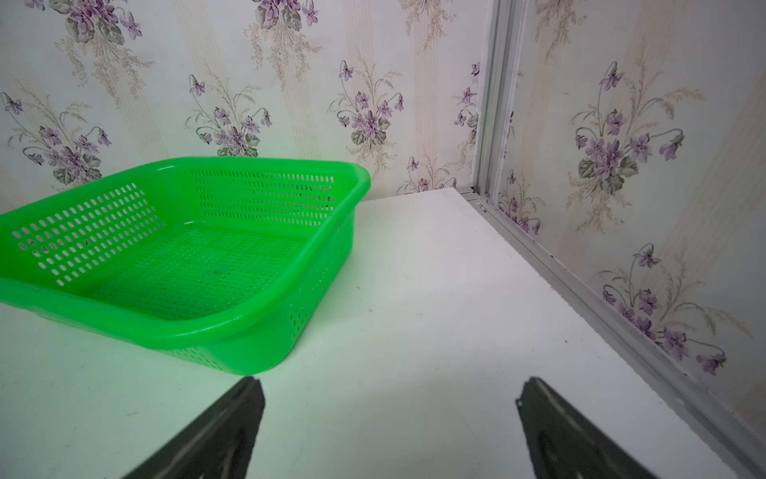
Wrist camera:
- How far must the end effector move forward until its tips are level with the green basket located at (187, 256)? (Unit: centimetres) Just the number.
= 25.7
- Is the tool tip left of the green basket located at (187, 256)?
= no
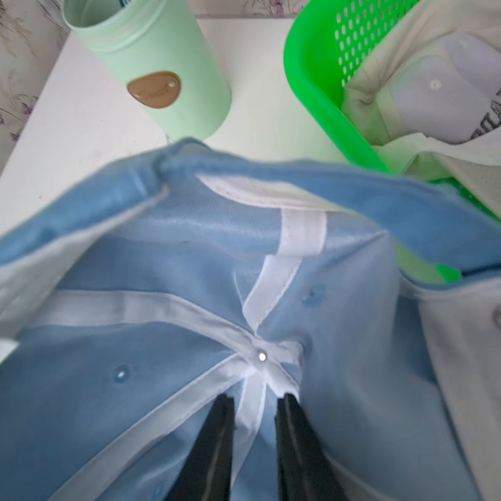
- How far must the end effector move forward until its tips are level with the green basket located at (337, 32)? (Unit: centimetres) Just the number.
= 25.2
- Is the tool tip left of the green basket located at (337, 32)?
= yes
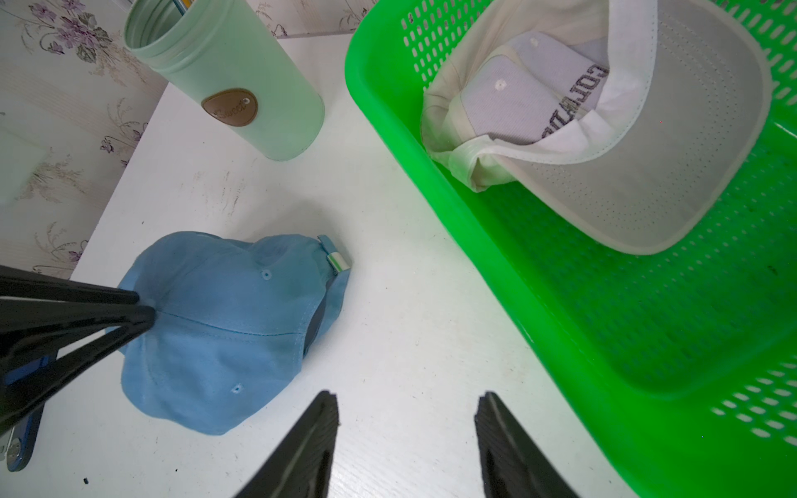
- How far must the end effector move forward until its tips are level with the green basket located at (662, 338)? (Unit: centimetres) Just the number.
= 8.3
- Is the tool tip left of the green basket located at (662, 338)?
= yes
